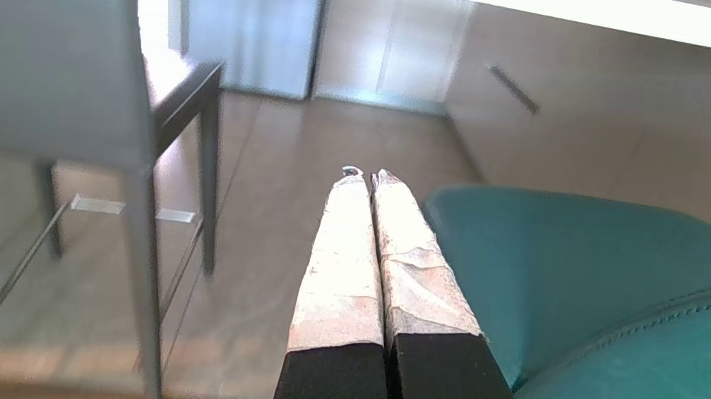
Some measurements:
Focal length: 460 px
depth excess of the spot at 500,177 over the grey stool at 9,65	119.0 cm
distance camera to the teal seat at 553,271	45.3 cm
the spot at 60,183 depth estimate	136.5 cm
